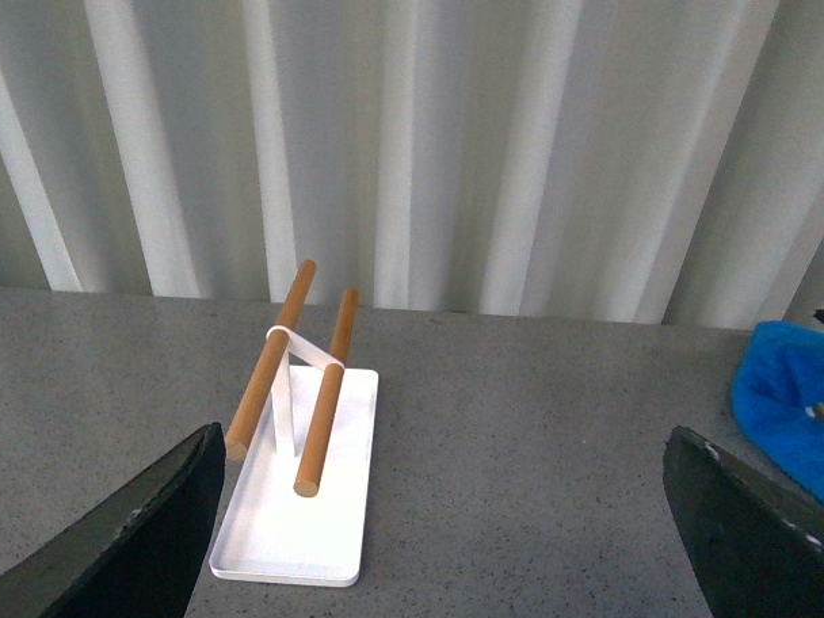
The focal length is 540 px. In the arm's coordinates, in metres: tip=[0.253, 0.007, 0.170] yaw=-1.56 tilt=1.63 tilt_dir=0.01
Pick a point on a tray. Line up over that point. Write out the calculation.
Tray: at (296, 515)
Where the gripper would land: below the image
Offset right in the image ≈ -0.076 m
Offset up in the image ≈ 0.236 m
Image right, in the arm's axes = (cos(yaw), sin(yaw)) = (cos(-1.56), sin(-1.56)) = (0.011, -1.000)
Image up, in the arm's axes = (-sin(yaw), cos(yaw)) = (1.000, 0.011)
Move = offset right × image right + offset up × image up = -0.076 × (0.011, -1.000) + 0.236 × (1.000, 0.011) = (0.235, 0.079) m
New position = tip + move = (0.253, 0.007) + (0.235, 0.079) = (0.488, 0.086) m
Length of the move = √(0.235² + 0.079²) = 0.248 m
Already lined up (within 0.02 m)? 0.248 ≥ 0.02, so no
